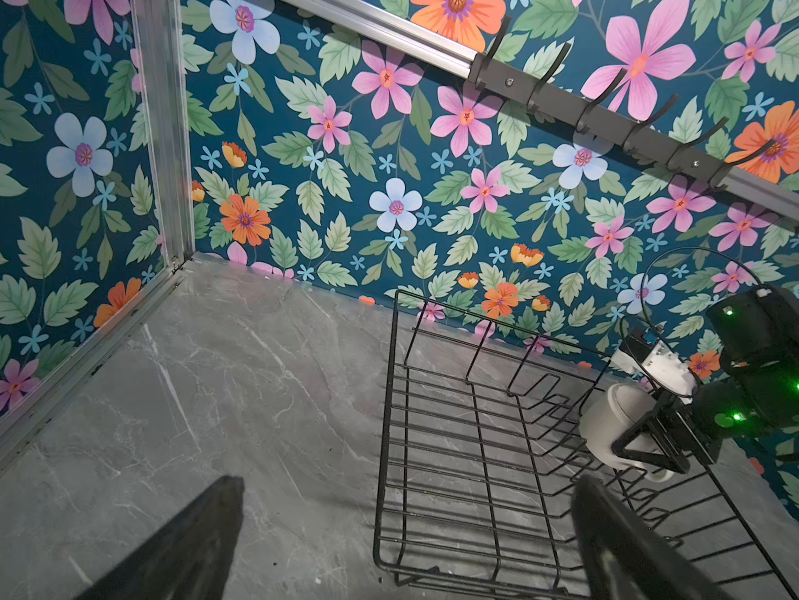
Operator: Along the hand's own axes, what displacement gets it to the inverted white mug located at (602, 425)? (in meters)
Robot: 0.251 right / 0.231 down / 0.250 forward
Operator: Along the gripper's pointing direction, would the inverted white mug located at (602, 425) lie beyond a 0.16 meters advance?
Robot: Yep
